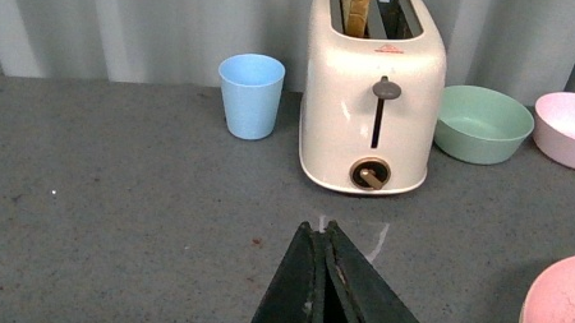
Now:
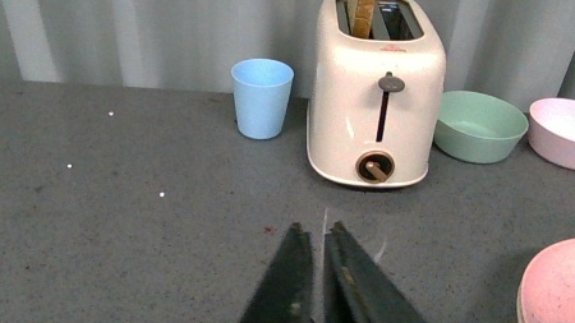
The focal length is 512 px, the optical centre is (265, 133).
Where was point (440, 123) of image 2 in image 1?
[440, 123]
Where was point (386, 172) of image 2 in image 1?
[381, 180]
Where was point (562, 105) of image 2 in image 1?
[571, 101]
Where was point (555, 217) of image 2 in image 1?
[560, 225]
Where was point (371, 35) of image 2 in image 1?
[366, 32]
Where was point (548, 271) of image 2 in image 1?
[553, 290]
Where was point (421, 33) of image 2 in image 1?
[419, 30]
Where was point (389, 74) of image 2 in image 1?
[384, 79]
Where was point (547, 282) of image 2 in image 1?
[551, 303]
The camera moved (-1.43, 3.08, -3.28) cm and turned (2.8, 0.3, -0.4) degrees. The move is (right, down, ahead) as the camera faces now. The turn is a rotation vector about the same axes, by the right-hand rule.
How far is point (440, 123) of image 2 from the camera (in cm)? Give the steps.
In image 1: (440, 123)
Lens distortion: small
With the camera's turn undone = (440, 123) rotated by (-2.8, -0.3, 0.4) degrees = (437, 149)
Parallax in y = 149 - 123 = 26 px
Pixels from centre = 149 - 133 = 16 px
Depth = (focal length * move down - pixels from centre * move ahead) / parallax = (512 * 3.08 - 16 * (-3.28)) / 26 = (1576.96 - (-52.48)) / 26 = 1629.44 / 26 = 62.7 cm
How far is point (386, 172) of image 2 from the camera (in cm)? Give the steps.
In image 1: (381, 180)
Lens distortion: small
With the camera's turn undone = (381, 180) rotated by (-2.8, -0.3, 0.4) degrees = (378, 206)
Parallax in y = 206 - 172 = 34 px
Pixels from centre = 206 - 133 = 73 px
Depth = (focal length * move down - pixels from centre * move ahead) / parallax = (512 * 3.08 - 73 * (-3.28)) / 34 = (1576.96 - (-239.44)) / 34 = 1816.4 / 34 = 53.4 cm
